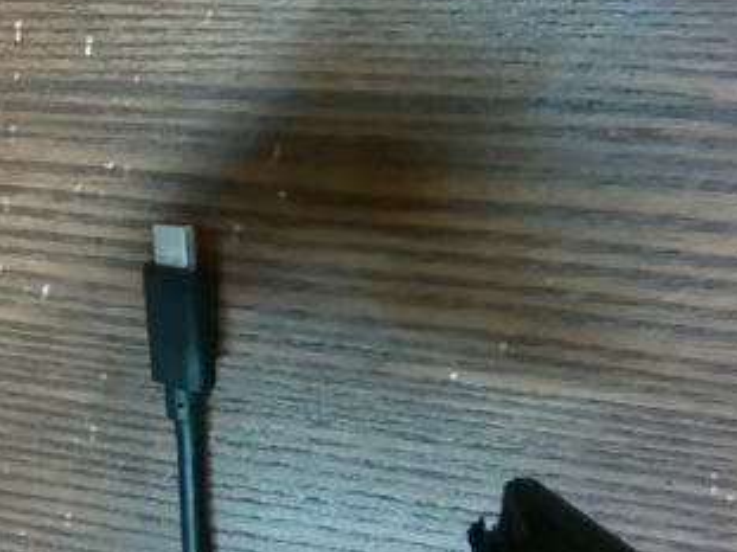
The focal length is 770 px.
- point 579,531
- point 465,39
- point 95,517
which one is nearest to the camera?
point 579,531

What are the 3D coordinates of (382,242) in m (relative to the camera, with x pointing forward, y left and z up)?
(0.124, -0.002, 0.005)

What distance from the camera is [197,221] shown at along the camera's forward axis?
12.4 centimetres

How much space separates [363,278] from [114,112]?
4.9 cm

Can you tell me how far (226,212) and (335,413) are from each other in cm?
3.8

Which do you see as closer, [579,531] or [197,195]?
[579,531]

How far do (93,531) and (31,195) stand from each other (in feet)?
0.208

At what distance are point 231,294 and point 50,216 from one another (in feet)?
0.112

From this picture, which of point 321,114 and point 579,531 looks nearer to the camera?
point 579,531

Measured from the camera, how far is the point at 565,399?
12.8 centimetres

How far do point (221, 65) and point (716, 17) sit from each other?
7.2 cm

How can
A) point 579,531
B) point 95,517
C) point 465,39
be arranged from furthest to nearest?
1. point 95,517
2. point 465,39
3. point 579,531

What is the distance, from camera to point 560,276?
12.4 centimetres

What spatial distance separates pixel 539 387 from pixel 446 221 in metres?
0.030

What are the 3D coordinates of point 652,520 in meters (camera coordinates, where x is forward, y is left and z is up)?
(0.132, -0.044, -0.039)

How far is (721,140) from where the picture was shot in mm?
118

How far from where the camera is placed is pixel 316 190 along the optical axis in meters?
0.122

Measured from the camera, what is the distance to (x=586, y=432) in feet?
0.425

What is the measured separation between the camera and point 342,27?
0.382 feet

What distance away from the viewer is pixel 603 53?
0.116 meters

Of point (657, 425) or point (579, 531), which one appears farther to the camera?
point (657, 425)

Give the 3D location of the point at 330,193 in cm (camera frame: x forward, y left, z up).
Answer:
(12.2, 0.6, 1.3)

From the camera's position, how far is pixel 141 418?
0.133 metres
